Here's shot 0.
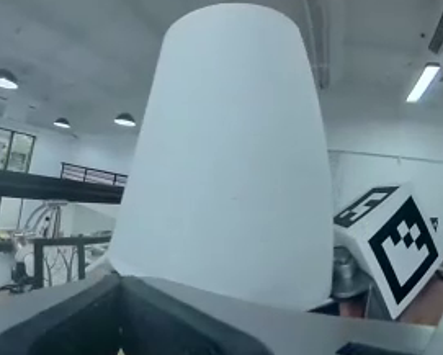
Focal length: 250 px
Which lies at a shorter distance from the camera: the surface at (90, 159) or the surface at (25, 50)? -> The surface at (25, 50).
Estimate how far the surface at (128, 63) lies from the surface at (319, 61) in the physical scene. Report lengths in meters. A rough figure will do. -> Approx. 3.8 metres.
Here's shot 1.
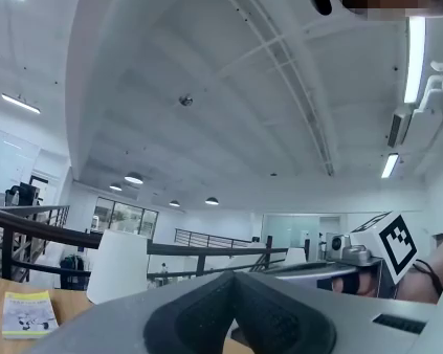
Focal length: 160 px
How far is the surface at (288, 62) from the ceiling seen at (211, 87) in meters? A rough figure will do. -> Approx. 1.5 metres.
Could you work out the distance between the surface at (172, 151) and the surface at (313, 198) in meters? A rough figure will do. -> Approx. 5.1 metres.
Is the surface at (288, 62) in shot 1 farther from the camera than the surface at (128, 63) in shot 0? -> No.
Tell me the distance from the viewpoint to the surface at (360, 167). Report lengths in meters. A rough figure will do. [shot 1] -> Approx. 4.0 metres.
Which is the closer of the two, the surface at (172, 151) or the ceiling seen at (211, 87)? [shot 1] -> The ceiling seen at (211, 87).
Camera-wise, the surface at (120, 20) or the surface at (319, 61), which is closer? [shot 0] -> The surface at (120, 20).
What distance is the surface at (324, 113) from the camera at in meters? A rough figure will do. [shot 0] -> Approx. 5.5 metres.
